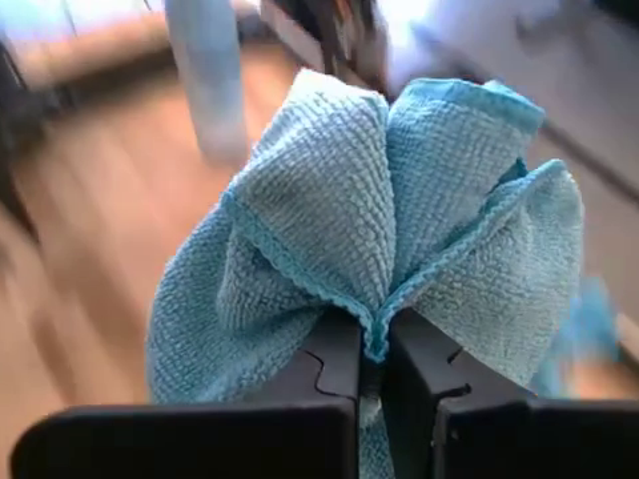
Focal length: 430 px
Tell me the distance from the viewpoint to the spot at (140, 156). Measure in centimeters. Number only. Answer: 46.7
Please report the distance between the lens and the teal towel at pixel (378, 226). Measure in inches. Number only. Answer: 3.7
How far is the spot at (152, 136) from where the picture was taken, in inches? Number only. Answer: 19.0
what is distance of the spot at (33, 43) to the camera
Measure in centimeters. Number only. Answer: 52.4
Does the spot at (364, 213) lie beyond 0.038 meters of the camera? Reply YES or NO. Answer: YES
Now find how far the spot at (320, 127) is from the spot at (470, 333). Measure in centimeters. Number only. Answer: 6.2
